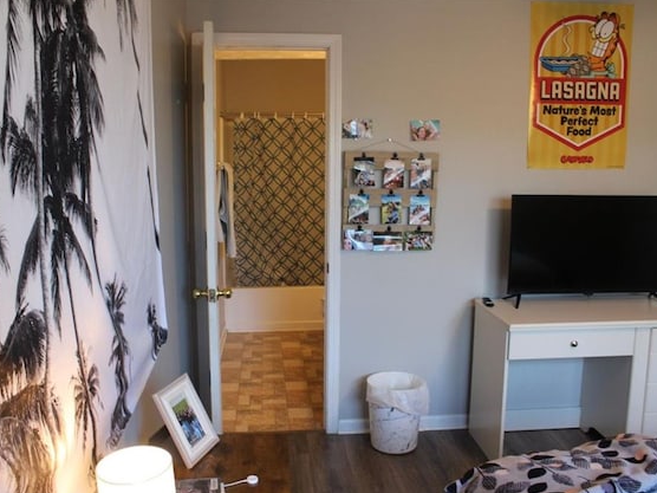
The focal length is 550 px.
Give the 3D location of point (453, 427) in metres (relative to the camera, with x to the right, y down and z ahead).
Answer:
(0.71, 1.03, 3.14)

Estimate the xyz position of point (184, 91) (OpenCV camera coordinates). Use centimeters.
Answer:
(-75, -80, 283)

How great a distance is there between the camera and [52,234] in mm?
1020

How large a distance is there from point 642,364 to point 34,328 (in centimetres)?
272

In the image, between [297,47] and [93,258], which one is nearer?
[93,258]

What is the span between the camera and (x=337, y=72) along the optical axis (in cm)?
277

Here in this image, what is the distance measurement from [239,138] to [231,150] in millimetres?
129

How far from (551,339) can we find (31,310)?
233 centimetres

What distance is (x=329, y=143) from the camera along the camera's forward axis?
281cm

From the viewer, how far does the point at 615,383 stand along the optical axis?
2.87 meters

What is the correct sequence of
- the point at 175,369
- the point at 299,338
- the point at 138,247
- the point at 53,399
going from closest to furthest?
the point at 53,399 → the point at 138,247 → the point at 175,369 → the point at 299,338

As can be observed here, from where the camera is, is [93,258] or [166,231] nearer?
[93,258]

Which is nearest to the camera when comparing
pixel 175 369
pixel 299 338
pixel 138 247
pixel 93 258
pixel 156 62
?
pixel 93 258

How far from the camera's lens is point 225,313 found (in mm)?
4866

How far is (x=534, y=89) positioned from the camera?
2913 millimetres

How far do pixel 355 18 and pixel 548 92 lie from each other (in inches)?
42.9

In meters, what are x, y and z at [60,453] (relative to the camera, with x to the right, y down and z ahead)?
(-0.52, 0.40, 1.04)

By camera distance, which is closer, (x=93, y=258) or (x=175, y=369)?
(x=93, y=258)

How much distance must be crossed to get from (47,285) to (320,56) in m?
2.36

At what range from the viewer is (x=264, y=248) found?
4985 mm

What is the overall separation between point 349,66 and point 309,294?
8.65 feet

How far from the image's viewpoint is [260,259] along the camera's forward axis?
16.4 feet

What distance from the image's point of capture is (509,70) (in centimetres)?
289
